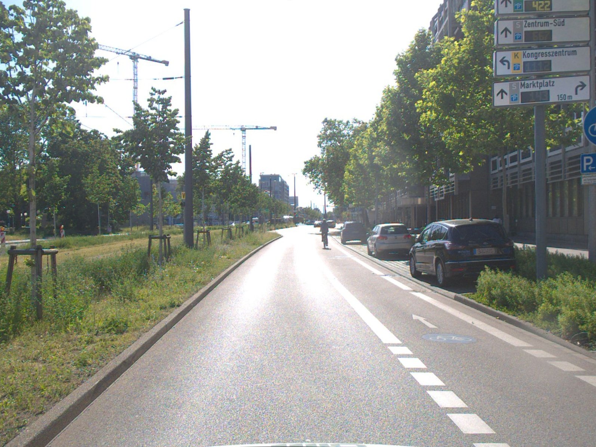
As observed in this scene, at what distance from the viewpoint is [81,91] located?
9180 millimetres

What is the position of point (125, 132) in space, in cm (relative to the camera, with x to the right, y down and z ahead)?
(-524, -263, 1814)

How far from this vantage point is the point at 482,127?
63.0 feet

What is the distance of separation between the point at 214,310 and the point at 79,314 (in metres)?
2.67

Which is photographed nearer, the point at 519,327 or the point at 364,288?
the point at 519,327

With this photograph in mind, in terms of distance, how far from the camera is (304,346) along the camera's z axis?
7.78 m

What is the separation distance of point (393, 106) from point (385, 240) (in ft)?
25.0

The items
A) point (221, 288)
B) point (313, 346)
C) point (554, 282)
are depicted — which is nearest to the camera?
point (313, 346)

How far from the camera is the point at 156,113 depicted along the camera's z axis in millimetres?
19120

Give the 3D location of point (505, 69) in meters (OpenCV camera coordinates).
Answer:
(4.12, -2.91, 11.99)

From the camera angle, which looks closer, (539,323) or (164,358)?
(164,358)

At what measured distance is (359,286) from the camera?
15.5 m

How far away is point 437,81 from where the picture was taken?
20076 mm

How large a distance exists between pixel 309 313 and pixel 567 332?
13.4ft

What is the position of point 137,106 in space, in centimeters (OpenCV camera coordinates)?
(-504, -349, 1877)

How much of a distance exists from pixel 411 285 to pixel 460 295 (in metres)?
3.01

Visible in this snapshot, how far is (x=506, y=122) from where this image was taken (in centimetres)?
1962

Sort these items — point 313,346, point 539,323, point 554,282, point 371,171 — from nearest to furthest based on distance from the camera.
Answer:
point 313,346
point 539,323
point 554,282
point 371,171

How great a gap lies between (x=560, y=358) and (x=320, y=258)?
64.8 feet

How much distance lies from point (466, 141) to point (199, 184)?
14.6 m

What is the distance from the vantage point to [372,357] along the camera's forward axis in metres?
7.19

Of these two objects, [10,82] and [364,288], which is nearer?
[10,82]

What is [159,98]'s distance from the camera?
19.1 m
